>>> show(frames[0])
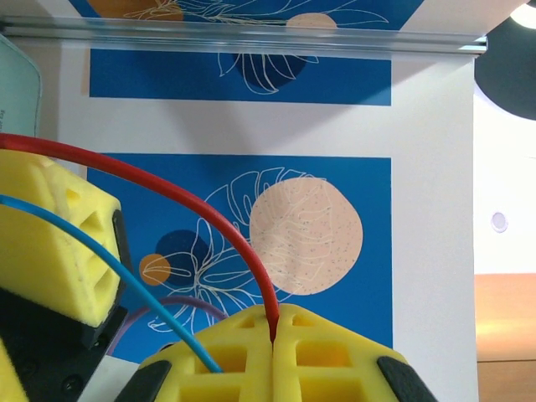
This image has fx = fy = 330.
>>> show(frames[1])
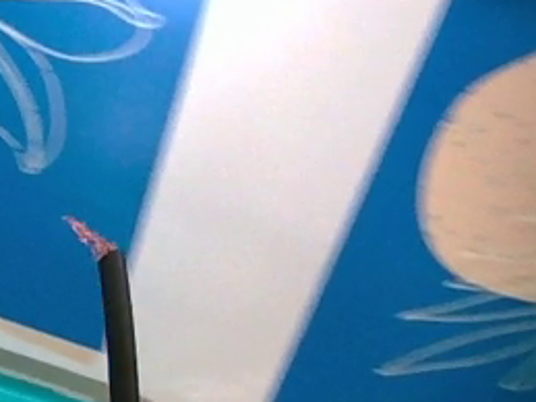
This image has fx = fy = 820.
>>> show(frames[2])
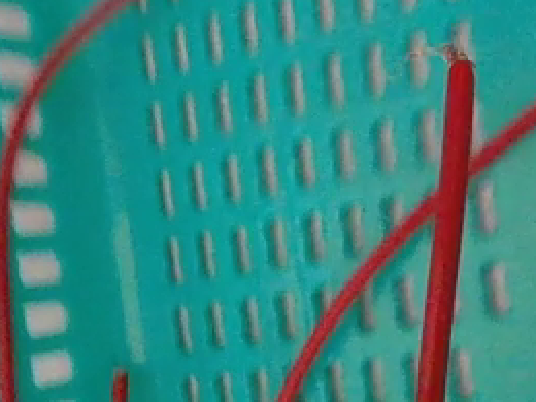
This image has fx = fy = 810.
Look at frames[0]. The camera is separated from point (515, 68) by 2.009 m.
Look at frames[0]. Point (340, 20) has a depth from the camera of 0.625 m.
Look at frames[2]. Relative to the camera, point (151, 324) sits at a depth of 0.185 m.
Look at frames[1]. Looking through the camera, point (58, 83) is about 0.503 m away.
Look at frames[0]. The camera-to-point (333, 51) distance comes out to 0.681 m.
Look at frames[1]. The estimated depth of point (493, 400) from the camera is 0.574 m.
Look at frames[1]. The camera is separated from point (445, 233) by 0.528 m.
